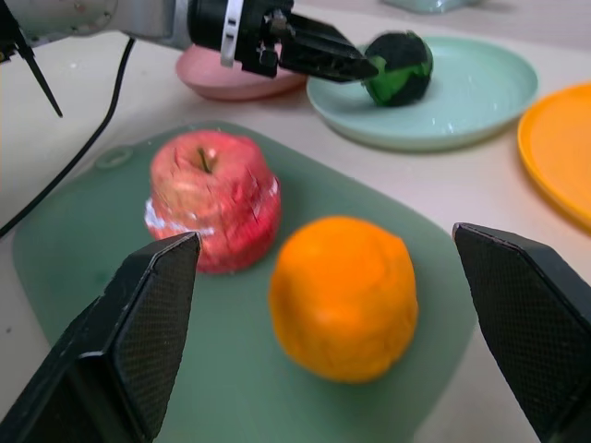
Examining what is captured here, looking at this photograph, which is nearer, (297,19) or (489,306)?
(489,306)

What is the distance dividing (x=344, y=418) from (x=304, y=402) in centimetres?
1.8

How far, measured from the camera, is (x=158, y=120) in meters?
0.38

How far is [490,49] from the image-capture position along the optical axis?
34.2 cm

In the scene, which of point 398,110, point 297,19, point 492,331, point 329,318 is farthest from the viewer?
point 398,110

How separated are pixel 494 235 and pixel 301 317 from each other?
0.08 metres

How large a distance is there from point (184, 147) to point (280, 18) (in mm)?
123

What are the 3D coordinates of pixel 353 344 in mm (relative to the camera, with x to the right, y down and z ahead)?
(23, 45, 134)

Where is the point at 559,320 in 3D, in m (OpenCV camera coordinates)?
(0.046, 0.017, 0.062)

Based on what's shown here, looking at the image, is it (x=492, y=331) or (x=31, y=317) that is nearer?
(x=492, y=331)

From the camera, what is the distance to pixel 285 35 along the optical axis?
254 mm

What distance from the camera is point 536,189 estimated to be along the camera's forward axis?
23.6cm

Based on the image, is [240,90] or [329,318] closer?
[329,318]

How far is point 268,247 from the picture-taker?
0.21 meters

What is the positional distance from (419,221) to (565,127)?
14.4cm

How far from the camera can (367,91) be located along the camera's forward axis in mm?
325

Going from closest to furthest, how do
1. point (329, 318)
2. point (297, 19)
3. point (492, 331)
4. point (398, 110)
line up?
point (492, 331) → point (329, 318) → point (297, 19) → point (398, 110)

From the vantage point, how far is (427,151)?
281mm

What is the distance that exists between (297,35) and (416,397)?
0.24 meters

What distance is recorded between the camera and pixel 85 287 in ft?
0.74

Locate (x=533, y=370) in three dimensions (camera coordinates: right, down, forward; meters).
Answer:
(0.046, 0.028, 0.068)

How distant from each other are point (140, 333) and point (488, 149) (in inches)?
11.02

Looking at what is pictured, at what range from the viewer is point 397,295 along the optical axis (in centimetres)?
13.9
